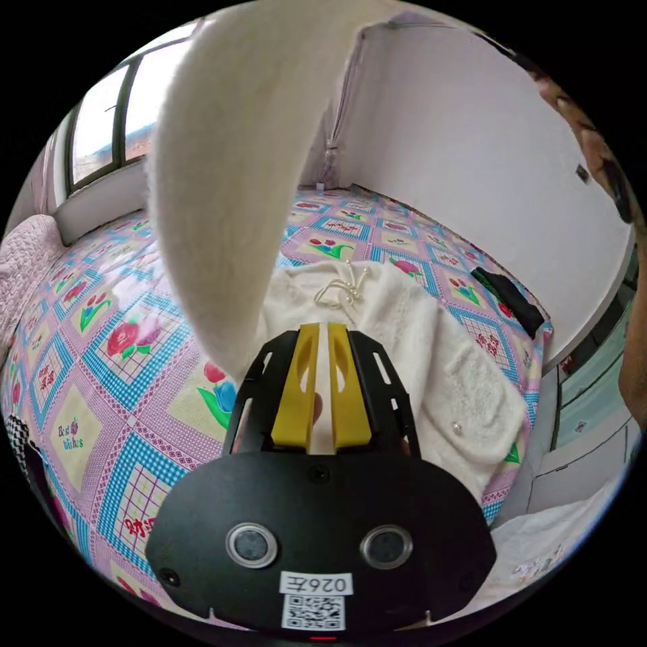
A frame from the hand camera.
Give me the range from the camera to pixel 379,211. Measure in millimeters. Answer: 1257 millimeters
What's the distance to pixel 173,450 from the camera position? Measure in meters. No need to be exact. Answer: 0.19 meters
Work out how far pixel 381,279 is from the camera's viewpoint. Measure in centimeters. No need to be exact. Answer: 49 centimeters
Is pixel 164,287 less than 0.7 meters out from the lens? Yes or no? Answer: yes
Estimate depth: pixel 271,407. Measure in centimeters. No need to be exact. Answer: 7 centimeters
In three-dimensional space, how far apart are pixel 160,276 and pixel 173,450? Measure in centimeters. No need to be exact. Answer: 49 centimeters
